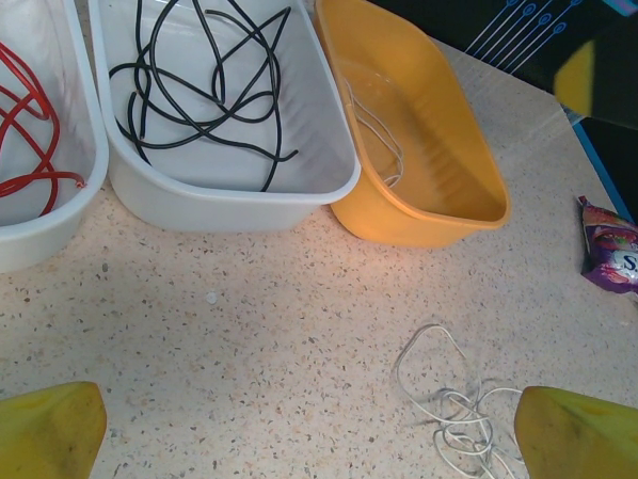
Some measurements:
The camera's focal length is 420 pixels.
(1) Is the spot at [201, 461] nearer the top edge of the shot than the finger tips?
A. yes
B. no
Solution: B
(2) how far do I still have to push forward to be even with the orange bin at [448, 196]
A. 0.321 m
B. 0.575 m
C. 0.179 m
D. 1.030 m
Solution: A
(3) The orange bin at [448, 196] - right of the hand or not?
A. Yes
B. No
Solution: A
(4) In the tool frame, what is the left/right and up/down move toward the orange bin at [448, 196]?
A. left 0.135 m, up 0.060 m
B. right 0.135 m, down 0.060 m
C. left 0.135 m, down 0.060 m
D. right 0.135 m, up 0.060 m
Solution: B
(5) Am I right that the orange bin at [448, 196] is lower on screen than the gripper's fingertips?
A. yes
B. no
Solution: B
